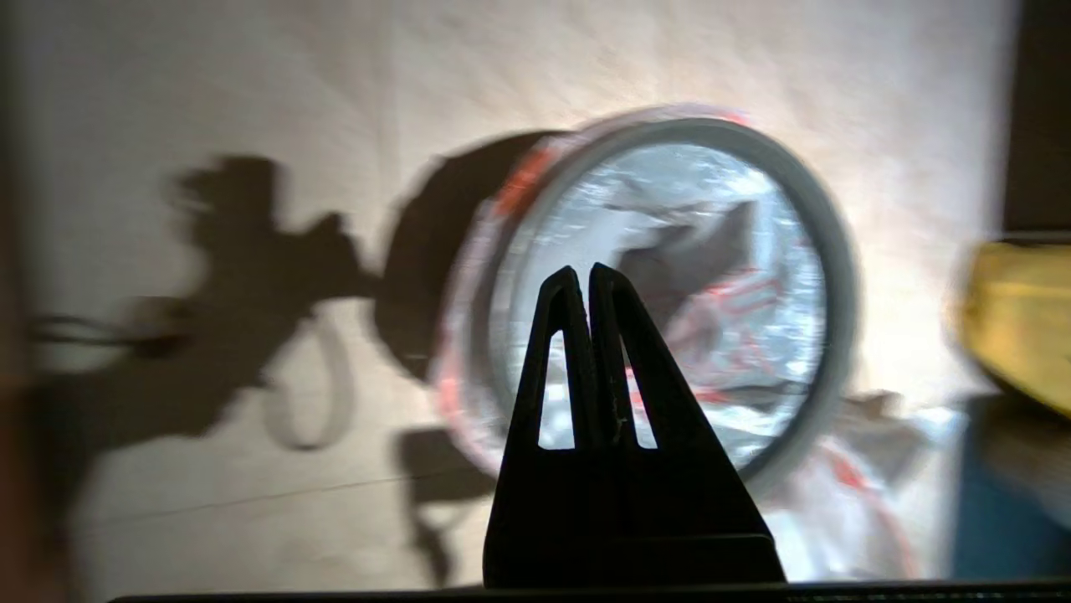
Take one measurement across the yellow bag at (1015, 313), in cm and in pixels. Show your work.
Actual size: about 19.2 cm
Edges: (1015, 245), (1015, 387)
Size in the image = 387 - 245 = 142 px
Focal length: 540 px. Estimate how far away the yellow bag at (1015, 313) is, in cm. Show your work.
Depth = focal length * actual size / size in the image = 540 * 19.2 / 142 = 73.0 cm
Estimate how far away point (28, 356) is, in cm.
45.2
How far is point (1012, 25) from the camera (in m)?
0.706
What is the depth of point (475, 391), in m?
0.322
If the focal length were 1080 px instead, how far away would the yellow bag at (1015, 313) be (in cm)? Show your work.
Depth = focal length * actual size / size in the image = 1080 * 19.2 / 142 = 146.0 cm
